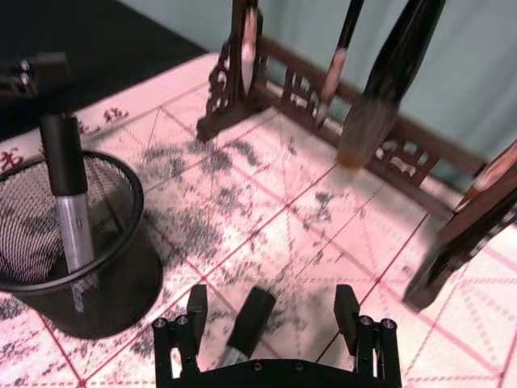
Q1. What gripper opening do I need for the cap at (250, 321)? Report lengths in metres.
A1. 0.020 metres

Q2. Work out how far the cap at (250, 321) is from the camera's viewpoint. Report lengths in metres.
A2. 0.212 metres

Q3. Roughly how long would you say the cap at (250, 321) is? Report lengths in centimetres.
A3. 4.5 centimetres

